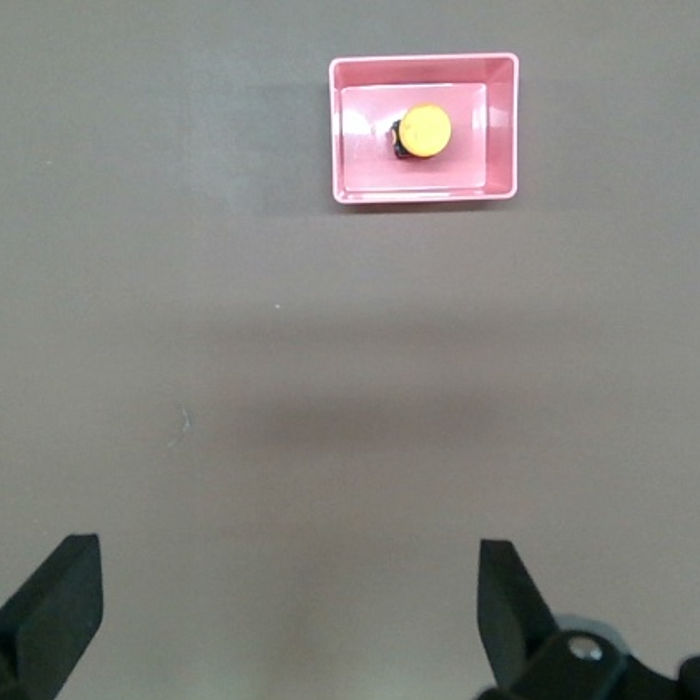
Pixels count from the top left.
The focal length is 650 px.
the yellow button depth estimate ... 48 cm
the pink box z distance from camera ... 51 cm
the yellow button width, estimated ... 4 cm
